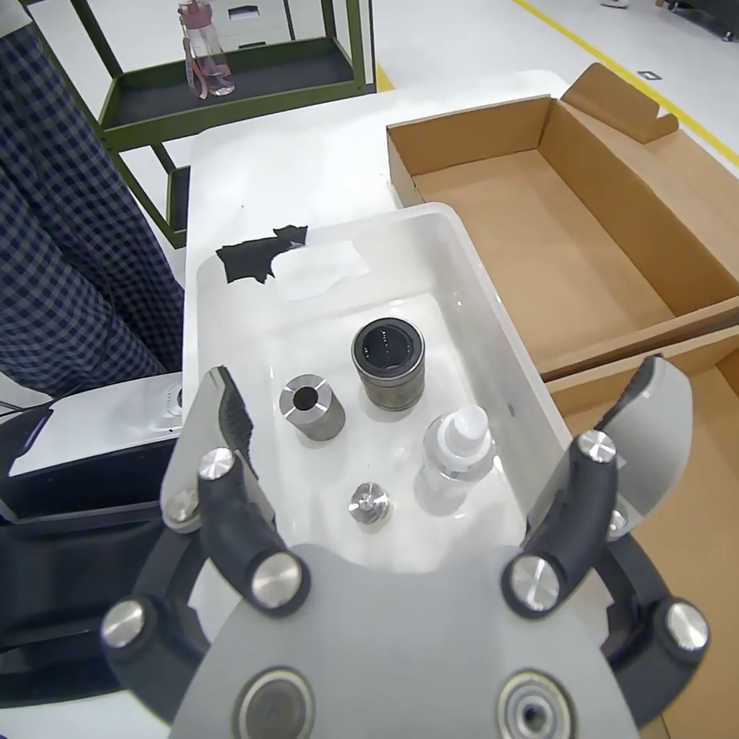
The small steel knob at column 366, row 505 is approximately 26 millimetres in width.
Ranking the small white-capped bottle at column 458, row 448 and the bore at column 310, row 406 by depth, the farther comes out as the bore.
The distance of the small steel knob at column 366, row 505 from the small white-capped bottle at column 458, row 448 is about 93 millimetres.
